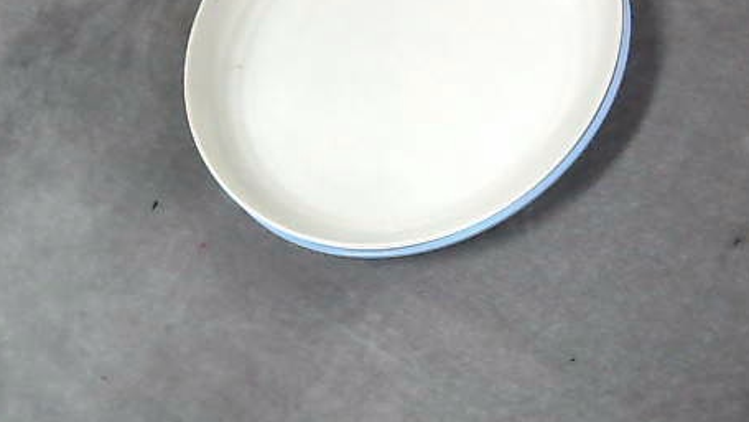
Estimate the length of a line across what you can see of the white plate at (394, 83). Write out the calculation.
Real span ≈ 20.1 cm
Edge pixels: (185, 91), (614, 91)
Apparent span = 614 - 185 = 429 px
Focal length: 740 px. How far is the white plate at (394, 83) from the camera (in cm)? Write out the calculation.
Distance = focal length × real span / apparent span = 740 × 20.1 / 429 = 34.7 cm
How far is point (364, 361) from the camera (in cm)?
33.7
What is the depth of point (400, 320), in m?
0.34
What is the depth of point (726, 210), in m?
0.29
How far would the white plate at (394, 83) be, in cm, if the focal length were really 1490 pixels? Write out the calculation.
Distance = focal length × real span / apparent span = 1490 × 20.1 / 429 = 69.8 cm
